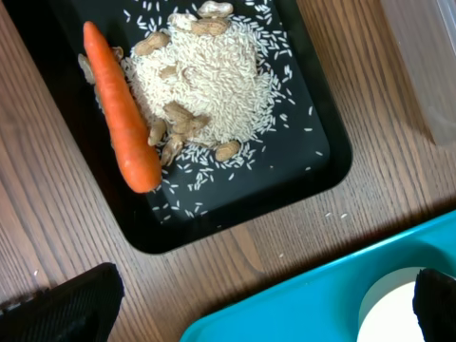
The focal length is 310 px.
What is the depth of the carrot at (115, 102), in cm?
23.2
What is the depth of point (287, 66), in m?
0.248
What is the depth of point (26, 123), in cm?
27.0
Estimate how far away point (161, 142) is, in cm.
26.3
